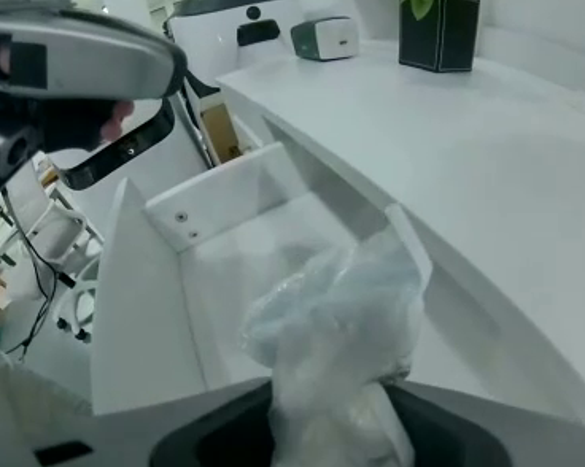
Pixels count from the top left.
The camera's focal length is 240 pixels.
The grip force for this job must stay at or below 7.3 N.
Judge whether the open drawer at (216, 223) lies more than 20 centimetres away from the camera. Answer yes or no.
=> Yes.
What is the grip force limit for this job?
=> The grip force limit is 7.3 N.
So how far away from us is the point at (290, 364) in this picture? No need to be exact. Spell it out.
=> Nine centimetres.
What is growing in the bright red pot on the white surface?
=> The pot is black, not red, and it has a green plant in it.
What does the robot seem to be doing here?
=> It seems to be moving a plastic bag or wrapper into or out of an open white drawer.
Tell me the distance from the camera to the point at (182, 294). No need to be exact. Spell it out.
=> Twenty-six centimetres.
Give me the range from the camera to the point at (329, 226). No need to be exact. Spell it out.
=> Twenty-nine centimetres.
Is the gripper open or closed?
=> The gripper looks closed around a crumpled, see-through plastic item.
